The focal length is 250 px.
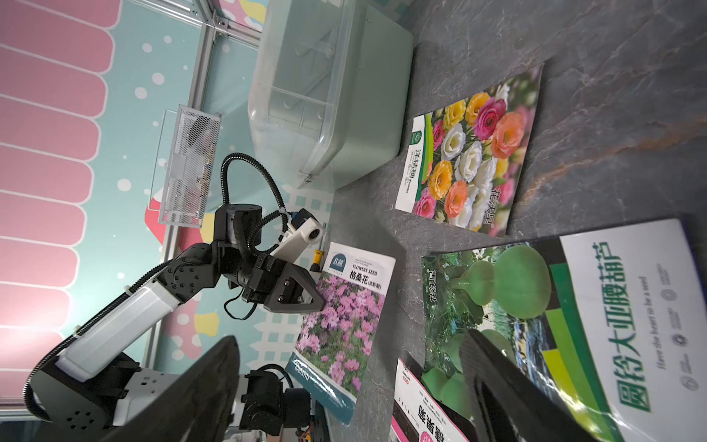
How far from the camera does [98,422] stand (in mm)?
355

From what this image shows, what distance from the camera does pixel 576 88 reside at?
0.15 meters

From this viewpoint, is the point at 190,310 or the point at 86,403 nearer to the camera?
the point at 86,403

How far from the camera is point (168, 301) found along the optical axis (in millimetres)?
367

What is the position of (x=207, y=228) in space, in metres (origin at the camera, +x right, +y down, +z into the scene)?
(-0.410, 0.039, 0.726)

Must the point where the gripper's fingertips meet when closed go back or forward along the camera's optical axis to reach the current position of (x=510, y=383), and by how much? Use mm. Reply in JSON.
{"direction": "back", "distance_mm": 22}

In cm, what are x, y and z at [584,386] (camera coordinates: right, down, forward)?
(12.0, 8.2, 12.5)

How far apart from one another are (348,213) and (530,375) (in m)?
0.44

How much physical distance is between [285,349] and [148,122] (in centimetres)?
74.2

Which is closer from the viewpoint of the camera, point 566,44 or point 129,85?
point 566,44

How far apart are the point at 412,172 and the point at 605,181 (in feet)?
0.67

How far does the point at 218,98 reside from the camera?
0.70 m

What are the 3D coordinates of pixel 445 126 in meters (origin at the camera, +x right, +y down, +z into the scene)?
(0.109, -0.091, 0.276)

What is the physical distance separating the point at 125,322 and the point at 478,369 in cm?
46.2

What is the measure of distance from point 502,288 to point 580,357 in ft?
0.18

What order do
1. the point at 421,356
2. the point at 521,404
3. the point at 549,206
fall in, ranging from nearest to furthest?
1. the point at 521,404
2. the point at 549,206
3. the point at 421,356

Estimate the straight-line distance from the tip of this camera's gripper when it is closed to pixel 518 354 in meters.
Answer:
0.13

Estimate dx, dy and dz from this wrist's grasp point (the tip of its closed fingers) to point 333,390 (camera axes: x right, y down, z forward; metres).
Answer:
(-0.017, 0.135, 0.185)

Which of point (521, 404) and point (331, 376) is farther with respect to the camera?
point (331, 376)

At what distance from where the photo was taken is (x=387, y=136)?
355 mm

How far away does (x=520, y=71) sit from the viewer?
198mm

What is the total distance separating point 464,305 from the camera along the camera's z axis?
208mm

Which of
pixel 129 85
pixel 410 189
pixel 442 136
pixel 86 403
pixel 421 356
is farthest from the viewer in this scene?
pixel 129 85

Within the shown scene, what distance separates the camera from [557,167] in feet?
0.52

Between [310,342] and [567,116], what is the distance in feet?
1.07

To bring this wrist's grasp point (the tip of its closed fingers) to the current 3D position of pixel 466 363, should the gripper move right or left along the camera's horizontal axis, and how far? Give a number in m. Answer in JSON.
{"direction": "right", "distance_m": 0.044}

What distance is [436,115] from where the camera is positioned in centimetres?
29.6
